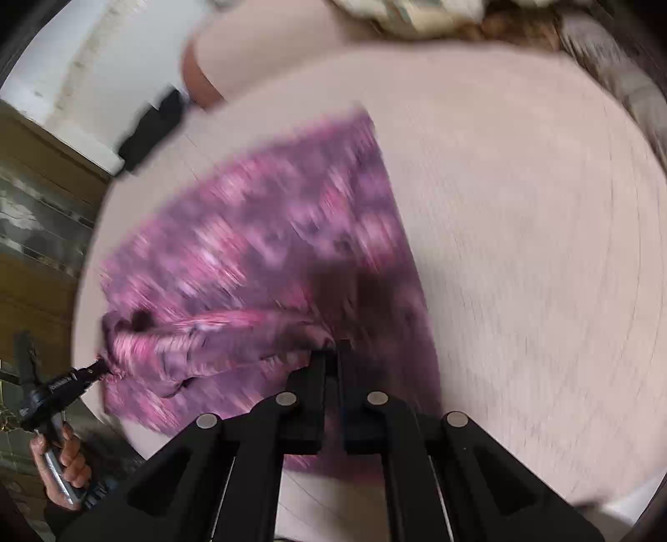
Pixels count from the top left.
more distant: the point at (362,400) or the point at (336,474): The point at (336,474).
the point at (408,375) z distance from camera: 0.135 metres.
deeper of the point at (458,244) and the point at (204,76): The point at (204,76).
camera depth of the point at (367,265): 0.164 metres.
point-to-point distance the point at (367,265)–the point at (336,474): 0.139 metres.
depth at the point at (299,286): 0.173 metres.
